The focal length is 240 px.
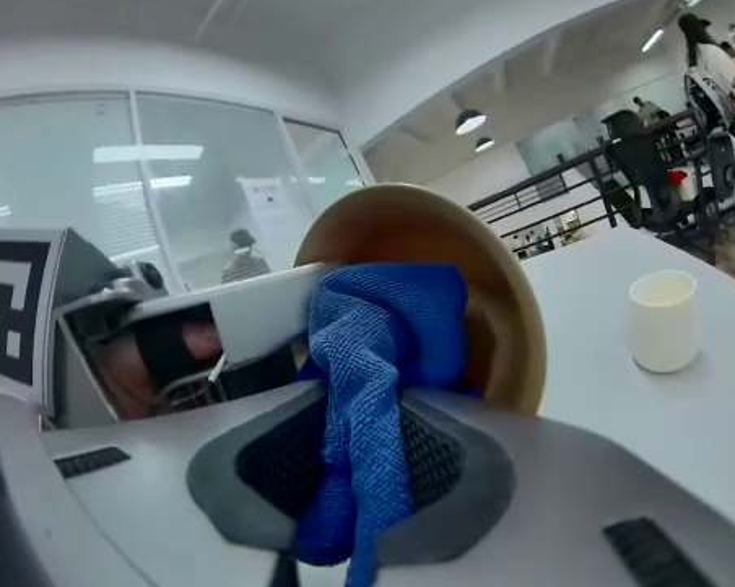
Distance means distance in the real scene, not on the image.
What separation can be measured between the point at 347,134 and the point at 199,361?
8.770 ft

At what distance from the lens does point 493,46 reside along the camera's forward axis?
1368 millimetres

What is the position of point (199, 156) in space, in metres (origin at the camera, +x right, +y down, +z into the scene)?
(-0.902, -0.705, 1.020)

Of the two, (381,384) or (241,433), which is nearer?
(241,433)

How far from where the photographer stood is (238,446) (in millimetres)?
58

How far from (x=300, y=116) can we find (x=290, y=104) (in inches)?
4.99

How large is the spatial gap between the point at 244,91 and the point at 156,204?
1099 millimetres

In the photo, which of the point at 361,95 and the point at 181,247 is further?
the point at 361,95

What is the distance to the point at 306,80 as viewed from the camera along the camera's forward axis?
1789 mm

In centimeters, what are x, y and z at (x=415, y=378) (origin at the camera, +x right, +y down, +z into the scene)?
(2.1, 3.7, 10.5)

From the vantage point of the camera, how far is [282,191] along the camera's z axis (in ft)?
4.76

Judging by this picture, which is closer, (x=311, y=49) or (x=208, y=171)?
(x=208, y=171)

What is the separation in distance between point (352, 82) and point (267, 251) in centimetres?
213.4

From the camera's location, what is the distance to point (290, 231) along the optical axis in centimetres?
145.2

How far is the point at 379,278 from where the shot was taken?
102 millimetres

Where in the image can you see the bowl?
(490, 286)

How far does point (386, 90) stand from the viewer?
193.6 cm

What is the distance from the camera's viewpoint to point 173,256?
0.89m

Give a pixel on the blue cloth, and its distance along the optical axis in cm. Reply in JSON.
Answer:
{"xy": [376, 392], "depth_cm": 8.8}
